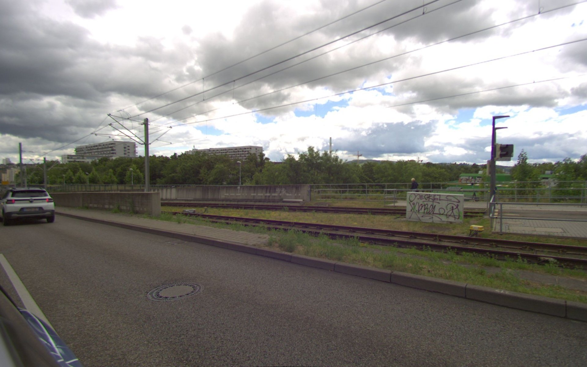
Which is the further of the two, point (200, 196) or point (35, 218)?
point (200, 196)

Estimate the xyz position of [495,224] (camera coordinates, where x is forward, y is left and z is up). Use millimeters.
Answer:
(10598, -7159, -1430)

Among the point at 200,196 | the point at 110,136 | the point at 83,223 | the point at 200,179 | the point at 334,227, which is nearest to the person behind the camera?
the point at 334,227

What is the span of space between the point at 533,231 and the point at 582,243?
4.27 ft

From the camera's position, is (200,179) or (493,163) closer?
(493,163)

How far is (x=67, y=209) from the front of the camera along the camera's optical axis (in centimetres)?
2116

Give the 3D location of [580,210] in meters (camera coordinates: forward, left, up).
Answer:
(13.90, -13.28, -1.22)

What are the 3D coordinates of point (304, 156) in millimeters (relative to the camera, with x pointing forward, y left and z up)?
(32992, -1692, 2736)

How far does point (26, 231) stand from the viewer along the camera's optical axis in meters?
11.5

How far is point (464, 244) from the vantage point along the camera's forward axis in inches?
352

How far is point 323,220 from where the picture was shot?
1465 cm

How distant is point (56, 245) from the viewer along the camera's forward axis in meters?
8.30

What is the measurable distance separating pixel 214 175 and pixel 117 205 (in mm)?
60598

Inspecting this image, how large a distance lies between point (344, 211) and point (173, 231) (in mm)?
10675

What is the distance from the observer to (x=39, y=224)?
1346 cm

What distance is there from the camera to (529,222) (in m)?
11.1

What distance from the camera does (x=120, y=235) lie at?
9738 millimetres

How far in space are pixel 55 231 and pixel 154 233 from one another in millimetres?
4384

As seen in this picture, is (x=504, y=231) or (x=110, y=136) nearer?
(x=504, y=231)

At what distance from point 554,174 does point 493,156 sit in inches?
529

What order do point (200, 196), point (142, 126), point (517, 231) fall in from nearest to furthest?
point (517, 231) → point (142, 126) → point (200, 196)

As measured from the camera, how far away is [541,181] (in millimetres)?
21051

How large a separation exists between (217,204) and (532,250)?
2389 centimetres
